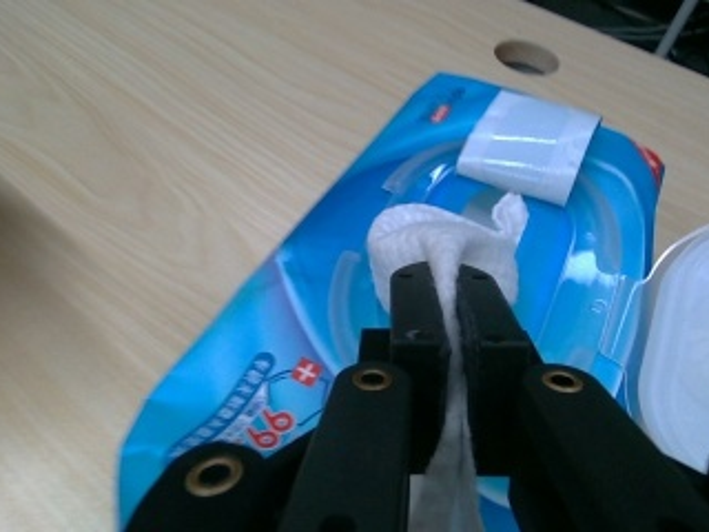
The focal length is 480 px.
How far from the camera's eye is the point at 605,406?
6.1cm

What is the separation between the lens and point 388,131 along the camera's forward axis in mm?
188

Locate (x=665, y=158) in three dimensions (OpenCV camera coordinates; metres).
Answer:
(0.191, -0.066, 0.280)

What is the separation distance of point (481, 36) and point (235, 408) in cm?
34.5

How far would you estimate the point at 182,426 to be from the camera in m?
0.123

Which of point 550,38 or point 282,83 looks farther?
point 550,38

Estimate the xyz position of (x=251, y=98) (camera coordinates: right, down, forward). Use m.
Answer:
(-0.063, -0.103, 0.301)

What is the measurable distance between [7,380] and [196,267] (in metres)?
0.080

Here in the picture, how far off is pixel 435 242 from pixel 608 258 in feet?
0.212

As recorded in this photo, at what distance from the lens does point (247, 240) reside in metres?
0.232

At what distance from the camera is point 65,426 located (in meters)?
0.178

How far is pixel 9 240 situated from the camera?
228mm

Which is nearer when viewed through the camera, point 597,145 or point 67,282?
point 597,145

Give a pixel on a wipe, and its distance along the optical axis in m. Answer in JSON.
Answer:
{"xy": [442, 247], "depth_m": 0.113}

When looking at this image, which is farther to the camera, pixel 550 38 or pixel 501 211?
pixel 550 38

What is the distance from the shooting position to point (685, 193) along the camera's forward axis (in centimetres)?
26.2

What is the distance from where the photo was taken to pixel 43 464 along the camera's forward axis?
0.170 meters

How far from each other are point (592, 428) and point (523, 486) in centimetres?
1.7
